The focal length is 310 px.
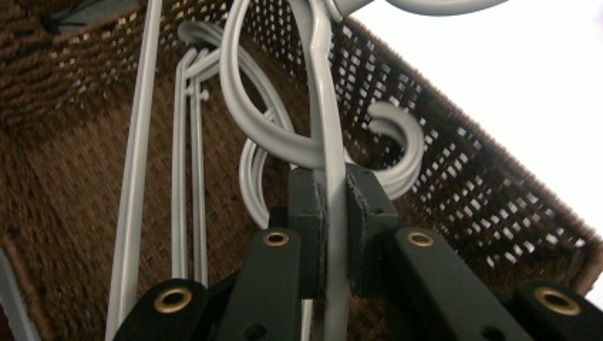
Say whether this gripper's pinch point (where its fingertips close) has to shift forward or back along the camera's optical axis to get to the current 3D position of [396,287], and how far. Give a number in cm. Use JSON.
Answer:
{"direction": "back", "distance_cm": 4.2}

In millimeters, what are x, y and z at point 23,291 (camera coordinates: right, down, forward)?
(-160, 71, 176)

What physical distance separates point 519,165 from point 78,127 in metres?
0.37

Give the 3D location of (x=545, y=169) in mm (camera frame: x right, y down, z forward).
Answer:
(242, 0, 301)

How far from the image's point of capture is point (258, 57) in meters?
0.34

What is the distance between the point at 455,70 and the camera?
13.94 inches

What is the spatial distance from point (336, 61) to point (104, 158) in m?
0.23

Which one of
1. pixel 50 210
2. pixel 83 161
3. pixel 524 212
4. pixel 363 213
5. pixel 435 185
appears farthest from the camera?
pixel 83 161

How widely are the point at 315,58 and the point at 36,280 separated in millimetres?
212

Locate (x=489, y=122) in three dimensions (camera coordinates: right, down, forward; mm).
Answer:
(200, -50, 323)

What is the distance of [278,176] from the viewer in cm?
28.5

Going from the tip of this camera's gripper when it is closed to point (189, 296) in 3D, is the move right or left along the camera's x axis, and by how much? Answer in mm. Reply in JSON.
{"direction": "left", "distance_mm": 32}

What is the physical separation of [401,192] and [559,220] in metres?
0.09

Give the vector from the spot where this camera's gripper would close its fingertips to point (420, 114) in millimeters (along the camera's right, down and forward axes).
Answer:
(70, -44, 95)

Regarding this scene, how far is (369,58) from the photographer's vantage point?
0.22 metres

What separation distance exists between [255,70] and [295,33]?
0.05 meters

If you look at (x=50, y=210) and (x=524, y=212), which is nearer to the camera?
(x=524, y=212)

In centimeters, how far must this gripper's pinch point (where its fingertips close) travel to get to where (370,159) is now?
18.8

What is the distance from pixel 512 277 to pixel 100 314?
11.41 inches

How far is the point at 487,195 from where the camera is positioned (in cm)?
19.6

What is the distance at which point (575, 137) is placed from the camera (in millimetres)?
319

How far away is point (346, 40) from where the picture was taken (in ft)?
0.74

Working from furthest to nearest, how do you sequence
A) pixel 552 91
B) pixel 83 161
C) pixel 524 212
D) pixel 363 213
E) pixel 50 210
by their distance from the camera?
1. pixel 552 91
2. pixel 83 161
3. pixel 50 210
4. pixel 524 212
5. pixel 363 213

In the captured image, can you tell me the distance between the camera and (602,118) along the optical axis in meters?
0.33

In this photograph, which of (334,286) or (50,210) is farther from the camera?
(50,210)

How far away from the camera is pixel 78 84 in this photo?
0.985ft

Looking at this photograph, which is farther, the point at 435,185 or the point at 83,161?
the point at 83,161
